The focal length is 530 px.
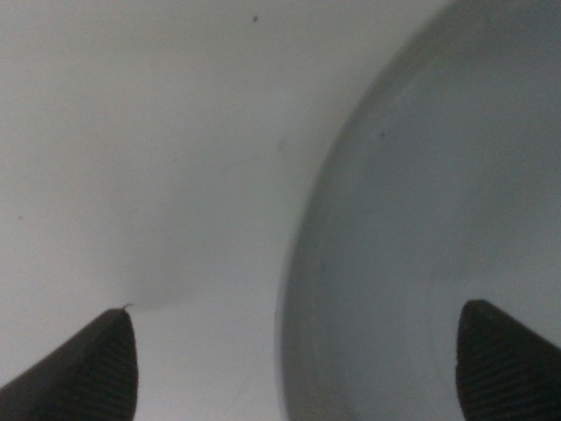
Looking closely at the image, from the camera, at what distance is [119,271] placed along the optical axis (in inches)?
5.28

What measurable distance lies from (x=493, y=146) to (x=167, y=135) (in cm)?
8.3

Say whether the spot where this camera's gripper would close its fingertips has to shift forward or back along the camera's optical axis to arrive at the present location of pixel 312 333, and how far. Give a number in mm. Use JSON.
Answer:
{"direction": "forward", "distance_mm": 25}

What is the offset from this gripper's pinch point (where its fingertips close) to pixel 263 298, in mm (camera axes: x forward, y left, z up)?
(21, 9, 6)

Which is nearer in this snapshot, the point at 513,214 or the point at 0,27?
the point at 0,27

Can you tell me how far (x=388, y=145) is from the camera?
0.134 meters

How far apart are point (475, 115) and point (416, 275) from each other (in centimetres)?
4.4

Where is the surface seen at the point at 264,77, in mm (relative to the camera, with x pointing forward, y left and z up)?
(127, 4, 32)

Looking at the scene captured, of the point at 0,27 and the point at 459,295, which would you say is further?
the point at 459,295

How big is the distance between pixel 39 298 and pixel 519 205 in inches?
4.99

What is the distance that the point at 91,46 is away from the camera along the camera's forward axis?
0.399 ft

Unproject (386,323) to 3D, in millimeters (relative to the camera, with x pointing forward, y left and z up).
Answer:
(145, -29, -31)

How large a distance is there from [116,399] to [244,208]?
53 millimetres

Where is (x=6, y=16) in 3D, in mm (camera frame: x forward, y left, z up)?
(119, 61, 43)

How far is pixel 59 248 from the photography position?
0.131 meters

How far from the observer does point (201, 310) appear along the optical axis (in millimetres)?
139

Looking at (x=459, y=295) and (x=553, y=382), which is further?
(x=459, y=295)

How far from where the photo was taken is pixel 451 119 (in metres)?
0.134

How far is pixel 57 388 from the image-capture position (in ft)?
0.275

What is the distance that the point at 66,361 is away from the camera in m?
0.092

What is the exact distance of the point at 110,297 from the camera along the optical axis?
135 millimetres

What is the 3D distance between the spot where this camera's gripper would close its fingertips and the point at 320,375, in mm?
34

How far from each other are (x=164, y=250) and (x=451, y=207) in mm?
76

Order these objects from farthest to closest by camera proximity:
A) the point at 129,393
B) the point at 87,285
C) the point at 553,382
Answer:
the point at 87,285 → the point at 129,393 → the point at 553,382

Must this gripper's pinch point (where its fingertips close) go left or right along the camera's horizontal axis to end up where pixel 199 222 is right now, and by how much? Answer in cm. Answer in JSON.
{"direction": "left", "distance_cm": 2.5}

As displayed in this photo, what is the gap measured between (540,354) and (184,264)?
8.3cm

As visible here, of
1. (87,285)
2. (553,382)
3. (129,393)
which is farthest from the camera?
(87,285)
